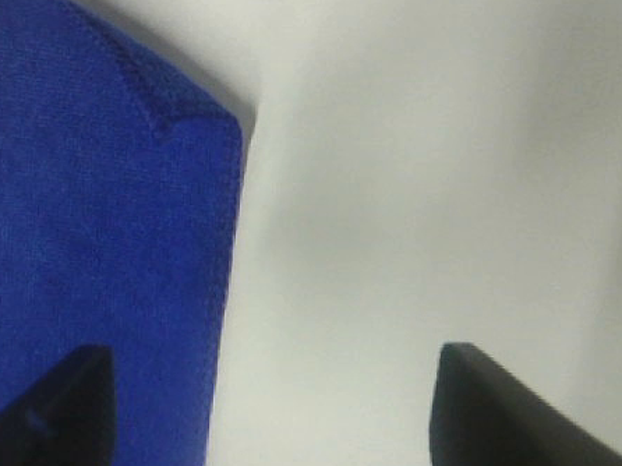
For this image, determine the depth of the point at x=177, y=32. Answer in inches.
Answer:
The depth is 7.5 inches.
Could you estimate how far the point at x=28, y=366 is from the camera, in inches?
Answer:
Depth: 8.3 inches.
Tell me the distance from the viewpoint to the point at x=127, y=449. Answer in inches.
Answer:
Around 8.5 inches.
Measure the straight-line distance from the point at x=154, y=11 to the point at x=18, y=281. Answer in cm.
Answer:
Looks like 8.9 centimeters.
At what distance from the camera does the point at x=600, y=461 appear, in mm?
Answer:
Somewhere near 85 millimeters.
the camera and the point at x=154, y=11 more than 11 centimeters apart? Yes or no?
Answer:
yes
